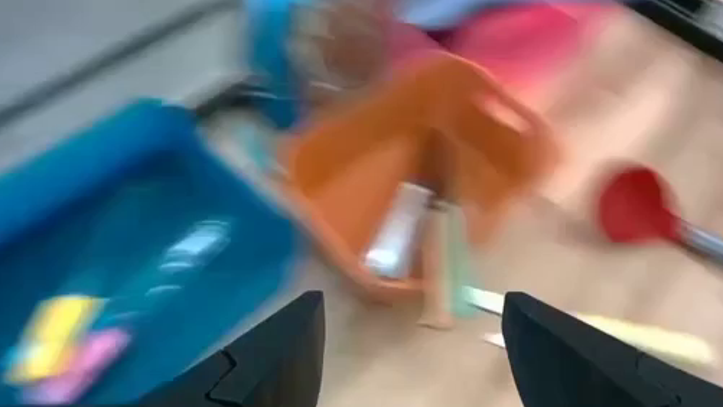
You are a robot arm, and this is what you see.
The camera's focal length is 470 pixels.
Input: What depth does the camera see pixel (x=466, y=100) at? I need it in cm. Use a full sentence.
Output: Seen from the camera, pixel (x=466, y=100) lies at a depth of 42.9 cm.
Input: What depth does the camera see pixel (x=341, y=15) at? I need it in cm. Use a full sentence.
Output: Seen from the camera, pixel (x=341, y=15) lies at a depth of 31.9 cm.
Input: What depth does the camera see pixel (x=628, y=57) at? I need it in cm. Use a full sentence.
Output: Seen from the camera, pixel (x=628, y=57) lies at a depth of 54.8 cm.
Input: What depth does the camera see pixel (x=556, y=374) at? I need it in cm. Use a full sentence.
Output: Seen from the camera, pixel (x=556, y=374) lies at a depth of 7.9 cm.
